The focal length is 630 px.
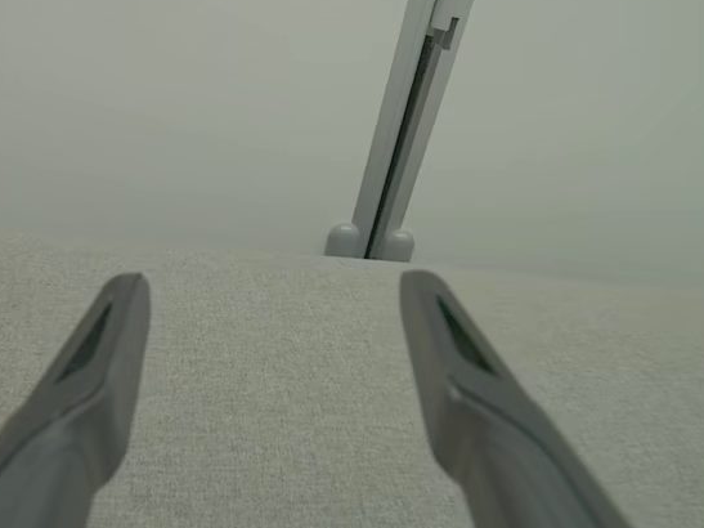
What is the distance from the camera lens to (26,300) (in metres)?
0.33

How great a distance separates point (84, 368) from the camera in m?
0.08

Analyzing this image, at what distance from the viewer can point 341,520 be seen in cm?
25.2

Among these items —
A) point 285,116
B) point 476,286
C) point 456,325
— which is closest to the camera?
point 456,325

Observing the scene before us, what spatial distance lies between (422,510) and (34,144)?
1.970 feet

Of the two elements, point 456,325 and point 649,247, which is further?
point 649,247

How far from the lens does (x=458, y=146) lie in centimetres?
78.0

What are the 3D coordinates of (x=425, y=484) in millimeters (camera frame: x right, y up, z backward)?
(31, -95, -279)

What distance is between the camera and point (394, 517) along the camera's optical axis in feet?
0.85

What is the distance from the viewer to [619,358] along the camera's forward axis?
16.24 inches

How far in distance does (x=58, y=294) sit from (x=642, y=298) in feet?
1.43

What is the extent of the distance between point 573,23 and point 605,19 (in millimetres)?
39

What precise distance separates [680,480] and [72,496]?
32.3 centimetres

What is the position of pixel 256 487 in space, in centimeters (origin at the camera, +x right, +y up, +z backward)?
(-3.9, -9.1, -25.6)

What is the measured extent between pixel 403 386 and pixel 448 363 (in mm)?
254

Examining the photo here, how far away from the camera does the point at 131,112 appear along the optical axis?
671mm

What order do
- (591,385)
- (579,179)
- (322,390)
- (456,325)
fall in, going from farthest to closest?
1. (579,179)
2. (591,385)
3. (322,390)
4. (456,325)

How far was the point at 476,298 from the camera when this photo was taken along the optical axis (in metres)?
0.45

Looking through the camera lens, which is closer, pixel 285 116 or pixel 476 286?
pixel 476 286

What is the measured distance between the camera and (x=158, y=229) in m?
0.75

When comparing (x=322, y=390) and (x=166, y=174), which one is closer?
(x=322, y=390)

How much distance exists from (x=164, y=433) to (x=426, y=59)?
22.94 inches

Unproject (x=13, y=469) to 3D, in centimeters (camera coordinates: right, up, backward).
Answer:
(-3.7, -2.3, -6.7)
